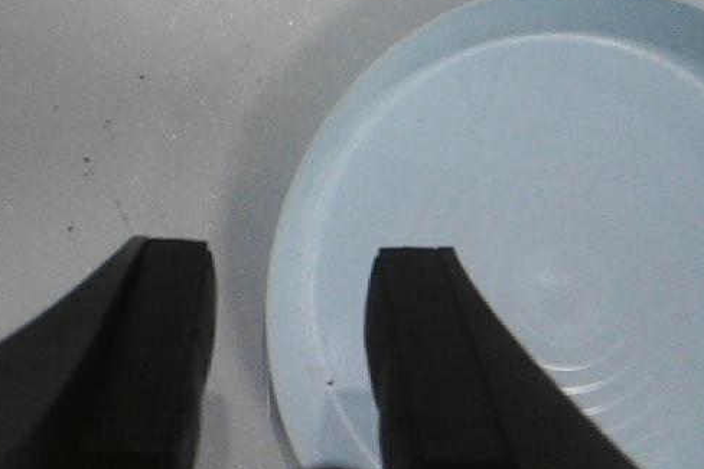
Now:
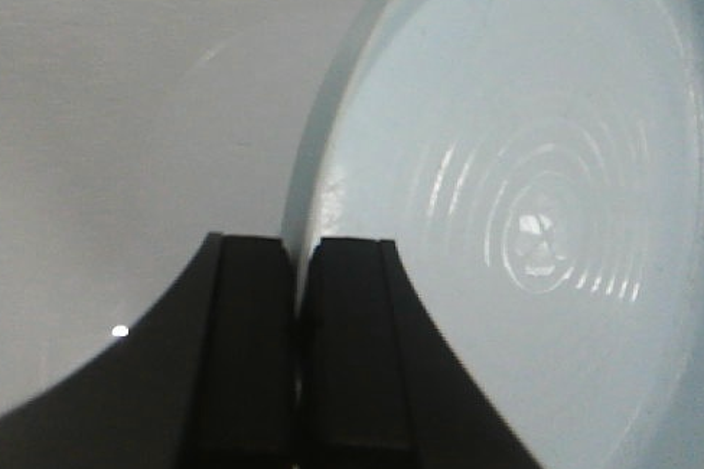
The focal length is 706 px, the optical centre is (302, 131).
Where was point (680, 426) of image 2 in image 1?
out of view
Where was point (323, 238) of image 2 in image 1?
on the gripper
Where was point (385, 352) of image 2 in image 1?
on the gripper
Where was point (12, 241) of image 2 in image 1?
[481, 83]
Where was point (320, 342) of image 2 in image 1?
on the gripper
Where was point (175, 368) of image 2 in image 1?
on the gripper
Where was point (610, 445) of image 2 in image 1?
out of view
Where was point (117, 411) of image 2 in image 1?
on the gripper
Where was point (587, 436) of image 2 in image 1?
out of view
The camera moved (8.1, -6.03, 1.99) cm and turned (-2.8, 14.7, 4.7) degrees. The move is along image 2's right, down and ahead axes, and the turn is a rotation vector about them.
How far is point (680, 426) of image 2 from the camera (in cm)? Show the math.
Same point in image 1: out of view, so can't triangulate
Depth ≈ 21.2 cm
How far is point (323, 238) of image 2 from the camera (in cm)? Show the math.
Same point in image 1: it moves with the camera, so can't triangulate
Depth ≈ 11.5 cm
